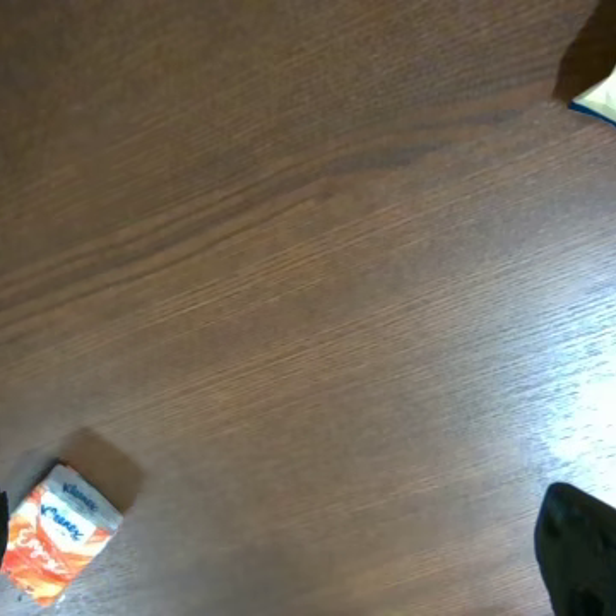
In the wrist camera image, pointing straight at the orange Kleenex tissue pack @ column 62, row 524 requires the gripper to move down.
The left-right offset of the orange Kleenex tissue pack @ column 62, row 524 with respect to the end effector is 0.126 meters left.
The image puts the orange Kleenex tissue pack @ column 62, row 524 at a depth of 0.334 meters.
